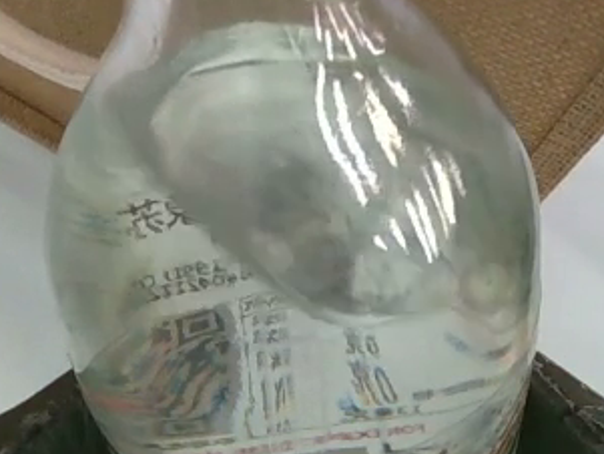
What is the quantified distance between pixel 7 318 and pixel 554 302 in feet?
0.874

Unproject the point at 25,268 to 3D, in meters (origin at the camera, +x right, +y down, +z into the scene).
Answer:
(-0.119, 0.018, 0.340)

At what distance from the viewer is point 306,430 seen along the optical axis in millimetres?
85

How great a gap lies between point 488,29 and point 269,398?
0.566 feet

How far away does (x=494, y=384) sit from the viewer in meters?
0.093

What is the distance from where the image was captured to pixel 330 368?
0.083 metres

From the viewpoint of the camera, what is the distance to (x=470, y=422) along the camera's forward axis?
92 millimetres

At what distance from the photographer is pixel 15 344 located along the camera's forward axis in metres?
0.322

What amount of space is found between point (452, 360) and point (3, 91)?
13.12 inches

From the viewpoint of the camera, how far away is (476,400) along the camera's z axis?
3.59 inches

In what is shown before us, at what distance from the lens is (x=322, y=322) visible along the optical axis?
0.082 metres

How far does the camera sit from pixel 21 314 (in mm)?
329

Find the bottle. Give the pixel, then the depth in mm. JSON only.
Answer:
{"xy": [304, 284], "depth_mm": 82}

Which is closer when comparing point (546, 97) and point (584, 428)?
point (584, 428)

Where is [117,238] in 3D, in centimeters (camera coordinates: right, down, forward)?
(-2.0, 0.1, 8.8)

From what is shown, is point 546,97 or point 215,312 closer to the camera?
point 215,312

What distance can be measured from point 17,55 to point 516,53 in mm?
163
